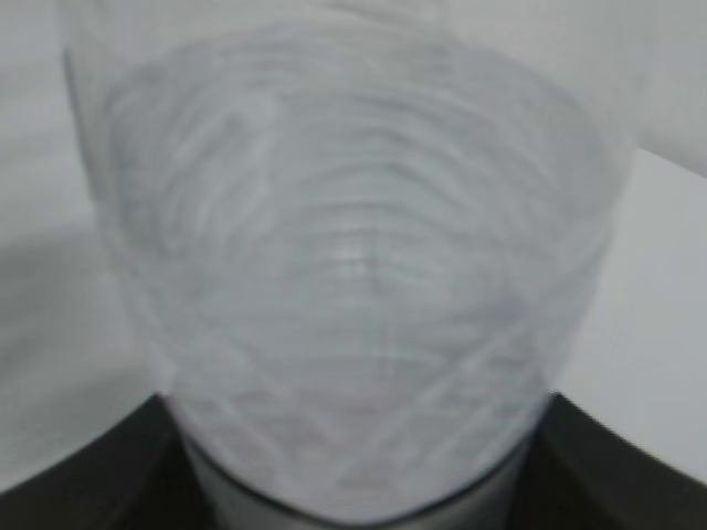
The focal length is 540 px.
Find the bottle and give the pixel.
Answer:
(354,288)

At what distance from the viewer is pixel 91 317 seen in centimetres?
28.3

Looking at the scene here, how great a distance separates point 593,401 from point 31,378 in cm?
26.6

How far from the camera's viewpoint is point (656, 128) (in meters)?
0.437

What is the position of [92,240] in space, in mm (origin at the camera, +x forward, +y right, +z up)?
(327, -158, 3)

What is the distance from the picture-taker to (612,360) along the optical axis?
284mm

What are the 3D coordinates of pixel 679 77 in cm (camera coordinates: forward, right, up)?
(40.6, 24.1, 12.4)

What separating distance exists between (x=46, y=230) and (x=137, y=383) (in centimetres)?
13.7

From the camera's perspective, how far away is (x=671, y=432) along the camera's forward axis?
25.4cm

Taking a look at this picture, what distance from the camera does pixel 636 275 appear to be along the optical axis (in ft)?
1.113

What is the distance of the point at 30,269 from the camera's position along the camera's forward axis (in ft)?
1.006

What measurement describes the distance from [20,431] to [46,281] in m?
0.094

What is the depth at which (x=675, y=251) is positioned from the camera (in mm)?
360

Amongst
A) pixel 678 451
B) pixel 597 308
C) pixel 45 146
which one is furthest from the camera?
pixel 45 146

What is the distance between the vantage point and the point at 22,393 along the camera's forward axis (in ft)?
0.810

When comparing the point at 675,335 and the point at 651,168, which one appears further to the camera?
the point at 651,168

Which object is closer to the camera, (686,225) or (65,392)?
(65,392)

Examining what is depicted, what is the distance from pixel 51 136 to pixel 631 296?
1.346 ft
